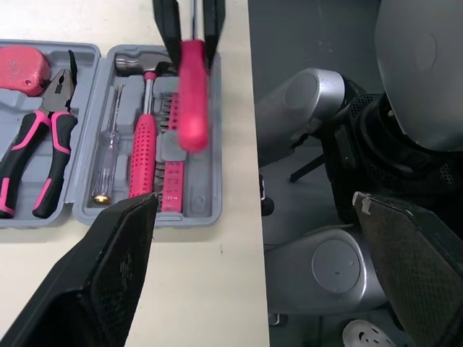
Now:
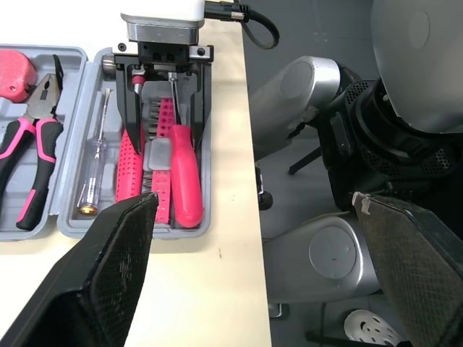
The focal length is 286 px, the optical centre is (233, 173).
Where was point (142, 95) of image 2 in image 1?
[154, 90]
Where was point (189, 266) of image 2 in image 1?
[200, 255]
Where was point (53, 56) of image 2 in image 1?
[69, 52]
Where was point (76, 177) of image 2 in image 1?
[90, 167]
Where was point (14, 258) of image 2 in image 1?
[27, 246]
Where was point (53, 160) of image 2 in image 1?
[68, 151]
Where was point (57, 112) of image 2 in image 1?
[71, 105]
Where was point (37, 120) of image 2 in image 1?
[52, 113]
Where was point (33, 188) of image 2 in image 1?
[49, 177]
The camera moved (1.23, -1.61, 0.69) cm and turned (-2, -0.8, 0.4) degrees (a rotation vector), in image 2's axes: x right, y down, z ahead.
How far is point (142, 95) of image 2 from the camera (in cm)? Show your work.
In image 1: (154, 90)
Lens distortion: small
Corrected for the turn = (154, 90) rotated by (2, 0.8, -0.4) degrees = (157, 80)
Shift in x = 157 - 142 = 15 px
Pixels from centre = 157 - 233 = -76 px
Depth = (focal length * move right - pixels from centre * move ahead) / shift = (286 * 1.23 - (-76) * 0.69) / 15 = (351.78 - (-52.44)) / 15 = 404.22 / 15 = 26.9 cm
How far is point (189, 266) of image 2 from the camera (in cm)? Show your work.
In image 1: (200, 255)
Lens distortion: small
Corrected for the turn = (200, 255) rotated by (2, 0.8, -0.4) degrees = (205, 244)
Shift in y = 244 - 266 = -22 px
Pixels from centre = 244 - 173 = 71 px
Depth = (focal length * move down - pixels from centre * move ahead) / shift = (286 * (-1.61) - 71 * 0.69) / (-22) = (-460.46 - 48.99) / (-22) = -509.45 / (-22) = 23.2 cm
